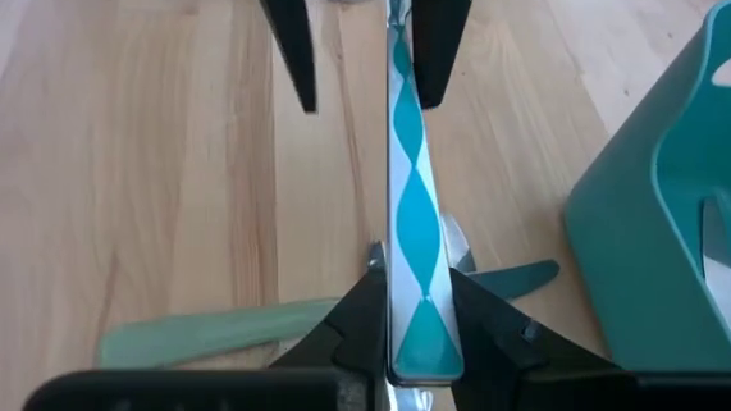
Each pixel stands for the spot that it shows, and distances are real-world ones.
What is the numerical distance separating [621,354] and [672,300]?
1.84 inches

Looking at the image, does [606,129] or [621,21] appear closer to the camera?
[606,129]

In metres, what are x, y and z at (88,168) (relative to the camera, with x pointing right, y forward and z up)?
(-0.135, 0.202, 0.018)

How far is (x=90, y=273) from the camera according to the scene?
0.178 m

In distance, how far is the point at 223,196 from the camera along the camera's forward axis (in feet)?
0.681

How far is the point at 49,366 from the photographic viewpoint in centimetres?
15.8

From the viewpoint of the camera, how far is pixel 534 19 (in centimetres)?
33.5

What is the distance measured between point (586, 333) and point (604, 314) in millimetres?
13

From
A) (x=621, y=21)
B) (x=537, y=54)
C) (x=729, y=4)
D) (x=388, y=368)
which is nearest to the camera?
(x=388, y=368)

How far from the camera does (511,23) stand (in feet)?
1.071

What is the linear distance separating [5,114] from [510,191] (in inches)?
10.64

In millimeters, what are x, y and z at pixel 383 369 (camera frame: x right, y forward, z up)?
(3, 72, -29)

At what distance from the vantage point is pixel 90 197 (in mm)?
195

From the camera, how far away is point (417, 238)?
91 mm

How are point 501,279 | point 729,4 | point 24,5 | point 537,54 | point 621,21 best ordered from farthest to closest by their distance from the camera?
point 621,21 → point 537,54 → point 24,5 → point 501,279 → point 729,4

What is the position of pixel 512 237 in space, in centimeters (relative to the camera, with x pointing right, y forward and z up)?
(8.1, 22.6, -1.8)

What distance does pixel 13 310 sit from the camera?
16.6 cm

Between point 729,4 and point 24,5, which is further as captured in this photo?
point 24,5

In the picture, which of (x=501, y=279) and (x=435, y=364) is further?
(x=501, y=279)

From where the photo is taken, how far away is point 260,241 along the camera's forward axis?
199 millimetres

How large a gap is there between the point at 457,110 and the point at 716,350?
0.592 feet

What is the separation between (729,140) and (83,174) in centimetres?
36.0

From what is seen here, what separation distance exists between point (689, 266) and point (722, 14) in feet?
0.311
